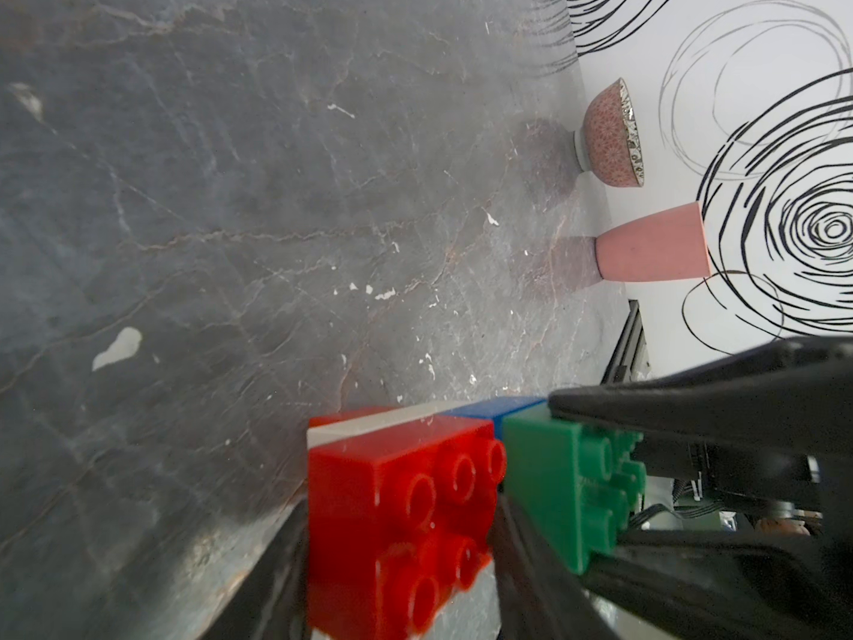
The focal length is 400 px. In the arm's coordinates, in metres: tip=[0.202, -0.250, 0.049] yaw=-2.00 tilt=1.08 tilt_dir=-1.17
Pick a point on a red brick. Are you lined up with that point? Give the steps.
Red brick: at (393, 480)
Where the gripper would land if lowered straight down: (402, 512)
Error right in the image ~ -0.021 m
Error up in the image ~ 0.011 m
Image right, in the arm's axes = (cos(yaw), sin(yaw)) = (cos(-2.00), sin(-2.00)) = (-0.416, -0.909)
Image up, in the arm's axes = (-sin(yaw), cos(yaw)) = (0.909, -0.416)
Move = error right * image right + error up * image up = -0.021 * (-0.416, -0.909) + 0.011 * (0.909, -0.416) = (0.019, 0.015) m
Goal = tip + move = (0.202, -0.250) + (0.019, 0.015) = (0.221, -0.235) m
Length of the move = sqrt(0.019**2 + 0.015**2) = 0.024 m
Lined up (within 0.02 m)? 0.024 >= 0.02, so no
